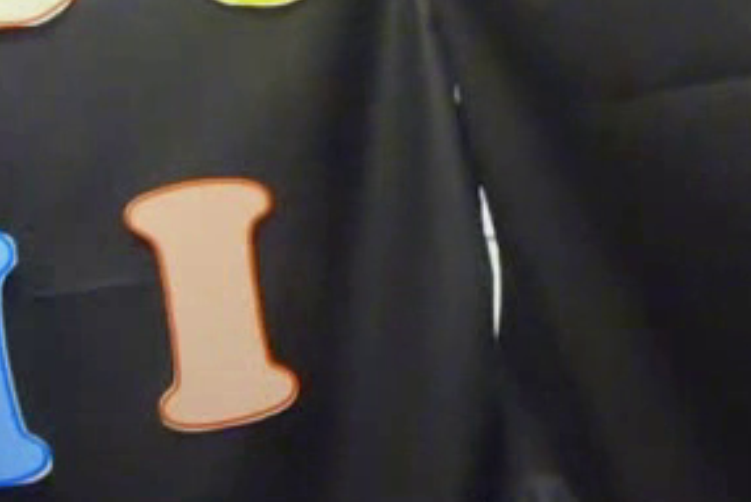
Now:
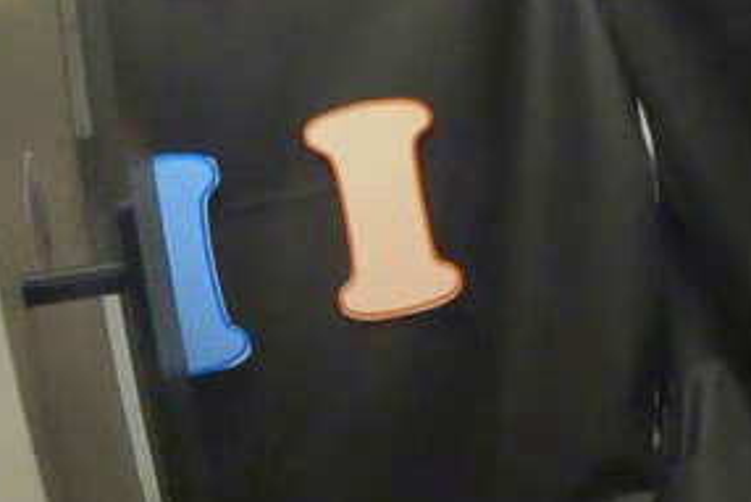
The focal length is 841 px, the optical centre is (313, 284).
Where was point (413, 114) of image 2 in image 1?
[250, 197]
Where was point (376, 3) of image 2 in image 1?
[214, 70]
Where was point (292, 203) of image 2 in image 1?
[106, 294]
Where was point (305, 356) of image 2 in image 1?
[113, 471]
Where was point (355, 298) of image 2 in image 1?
[178, 406]
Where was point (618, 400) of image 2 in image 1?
out of view
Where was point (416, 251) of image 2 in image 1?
[248, 353]
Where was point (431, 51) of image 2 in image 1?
[273, 126]
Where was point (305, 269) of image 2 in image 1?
[120, 371]
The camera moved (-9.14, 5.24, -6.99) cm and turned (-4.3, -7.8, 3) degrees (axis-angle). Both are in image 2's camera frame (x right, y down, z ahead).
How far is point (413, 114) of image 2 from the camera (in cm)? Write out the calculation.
In image 1: (250, 197)
Lens distortion: too large to triangulate
Depth by eye ≈ 101.8 cm
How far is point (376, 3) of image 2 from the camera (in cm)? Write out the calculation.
In image 1: (214, 70)
Lens distortion: too large to triangulate
Depth by eye ≈ 100.1 cm
